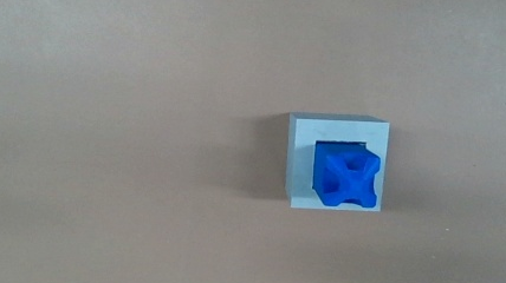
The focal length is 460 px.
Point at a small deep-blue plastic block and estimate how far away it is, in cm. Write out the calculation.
Pixel: (346, 168)
Edges: (313, 173), (374, 176)
Size in the image = √((374 - 313)² + (176 - 173)²) = 61 px
Physical size ≈ 5.9 cm
Depth = focal length · physical size / size in the image = 460 · 5.9 / 61 = 44.5 cm
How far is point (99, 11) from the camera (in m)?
0.50
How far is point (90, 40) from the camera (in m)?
0.51
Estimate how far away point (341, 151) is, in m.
0.43
